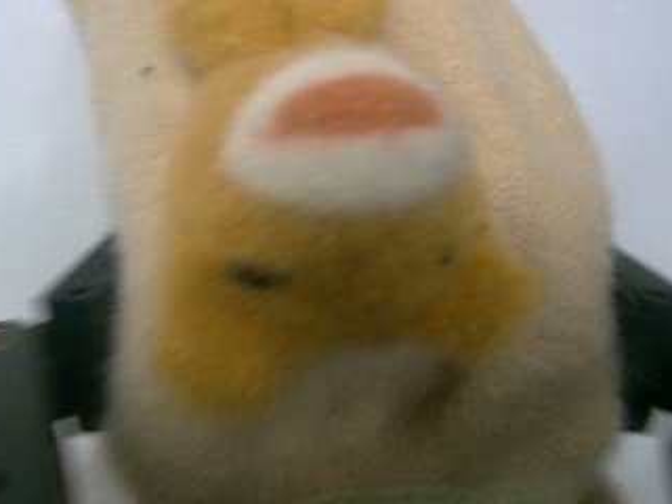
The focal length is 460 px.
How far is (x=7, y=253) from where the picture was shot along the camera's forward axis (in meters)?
0.10

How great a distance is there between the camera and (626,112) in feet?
0.39

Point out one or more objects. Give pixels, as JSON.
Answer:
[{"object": "cream-and-orange knitted glove", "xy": [345, 274]}]

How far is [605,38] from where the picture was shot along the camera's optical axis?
0.399ft

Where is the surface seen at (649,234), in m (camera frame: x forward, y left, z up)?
(0.113, -0.076, 0.004)

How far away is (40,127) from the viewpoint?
10.9 cm

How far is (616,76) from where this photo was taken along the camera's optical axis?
12.0 centimetres

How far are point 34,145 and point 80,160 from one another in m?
0.01

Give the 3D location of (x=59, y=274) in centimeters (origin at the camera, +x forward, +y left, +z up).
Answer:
(10.2, 6.4, -0.5)

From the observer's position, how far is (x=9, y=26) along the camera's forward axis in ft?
0.37

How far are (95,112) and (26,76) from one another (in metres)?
0.03

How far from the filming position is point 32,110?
10.9 cm

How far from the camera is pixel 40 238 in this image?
0.340ft

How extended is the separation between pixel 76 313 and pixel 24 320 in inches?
1.58
